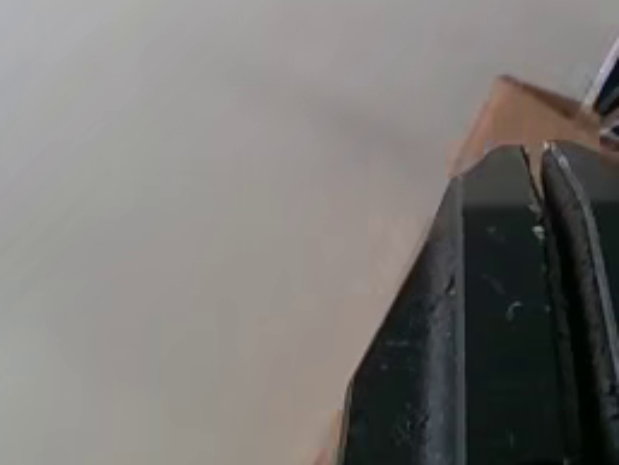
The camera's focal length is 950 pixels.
the spot at (295,148) depth from viewpoint ... 10 in
camera-to-spot at (311,196) distance ... 10 in
3D dist the spot at (268,169) to the spot at (494,357) ... 8 in
range delta the spot at (268,169) minus the spot at (612,78) ... 4 in
estimated depth of the spot at (615,198) ... 3 in
